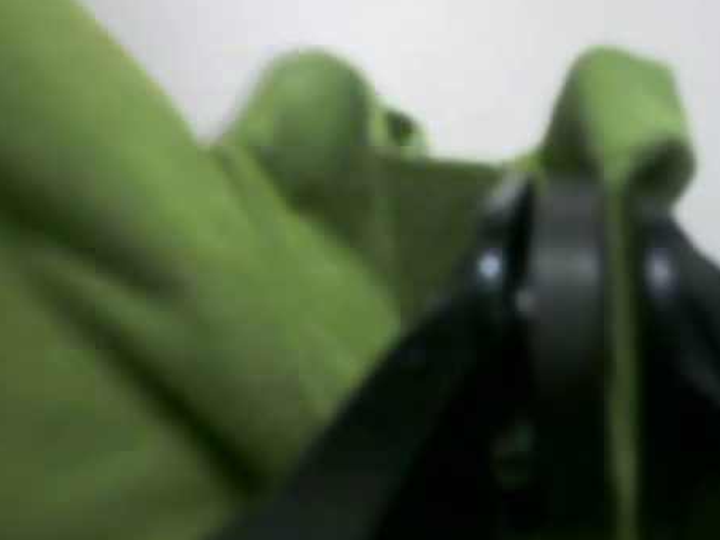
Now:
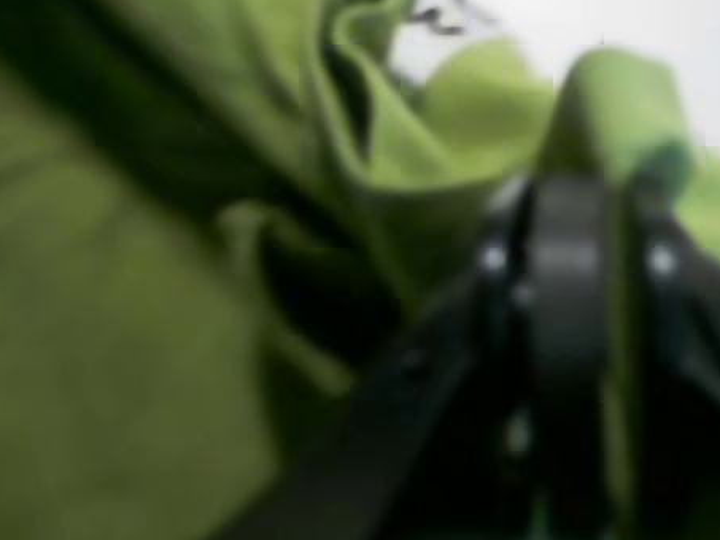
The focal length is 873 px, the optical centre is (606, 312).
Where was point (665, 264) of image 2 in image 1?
on the gripper
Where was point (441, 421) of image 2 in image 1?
on the gripper
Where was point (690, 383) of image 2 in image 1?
on the gripper
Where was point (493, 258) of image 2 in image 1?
on the gripper
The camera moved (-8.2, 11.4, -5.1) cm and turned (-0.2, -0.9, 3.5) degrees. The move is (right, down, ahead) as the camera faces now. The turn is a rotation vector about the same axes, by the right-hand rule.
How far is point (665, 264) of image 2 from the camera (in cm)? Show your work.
In image 1: it moves with the camera, so can't triangulate
Estimated depth ≈ 9.7 cm
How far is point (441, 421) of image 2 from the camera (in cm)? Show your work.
In image 1: it moves with the camera, so can't triangulate
Estimated depth ≈ 7.9 cm
